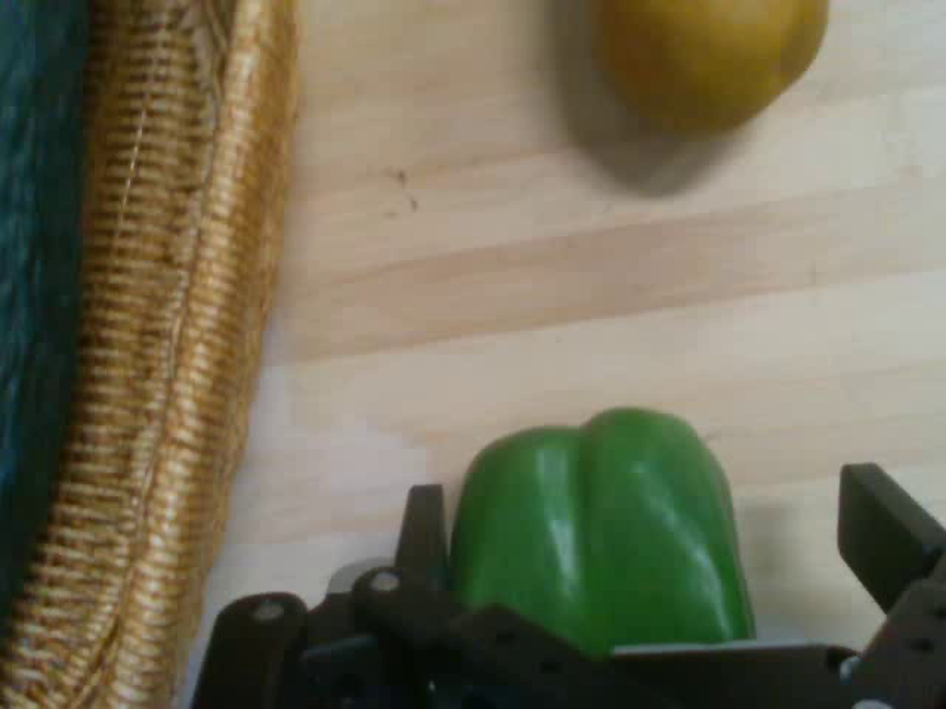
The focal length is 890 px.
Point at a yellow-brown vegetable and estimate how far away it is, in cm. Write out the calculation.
Position in the image: (710, 52)
Edge pixels: (597, 69), (807, 69)
Size in pixels = 807 - 597 = 210 px
True size: about 4.8 cm
Distance from the camera = focal length * true size / size in pixels = 890 * 4.8 / 210 = 20.3 cm
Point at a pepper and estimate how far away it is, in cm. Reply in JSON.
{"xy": [599, 523], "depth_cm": 18.8}
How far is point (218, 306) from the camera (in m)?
0.193
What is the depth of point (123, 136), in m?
0.257
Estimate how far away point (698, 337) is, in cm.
23.6
